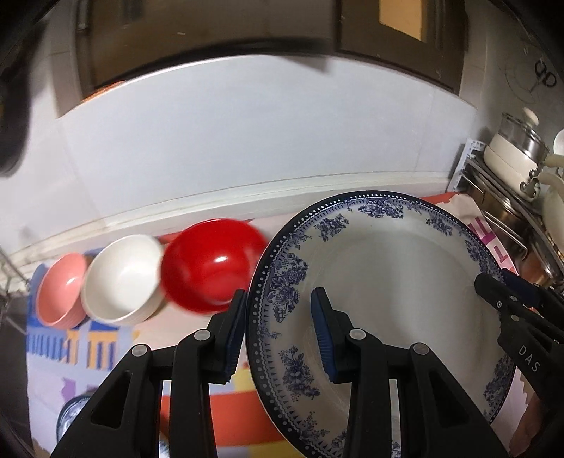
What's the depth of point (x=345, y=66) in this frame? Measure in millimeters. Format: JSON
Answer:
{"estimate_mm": 202}
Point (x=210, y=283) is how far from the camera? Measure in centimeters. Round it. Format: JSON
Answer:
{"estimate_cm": 25}
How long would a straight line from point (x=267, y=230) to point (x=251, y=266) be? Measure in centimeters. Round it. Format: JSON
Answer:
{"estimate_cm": 8}
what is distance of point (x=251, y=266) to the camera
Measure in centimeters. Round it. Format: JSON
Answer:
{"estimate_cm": 24}
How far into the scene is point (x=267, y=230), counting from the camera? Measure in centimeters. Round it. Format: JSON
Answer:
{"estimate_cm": 31}
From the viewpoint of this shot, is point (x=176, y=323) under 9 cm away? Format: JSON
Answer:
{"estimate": false}
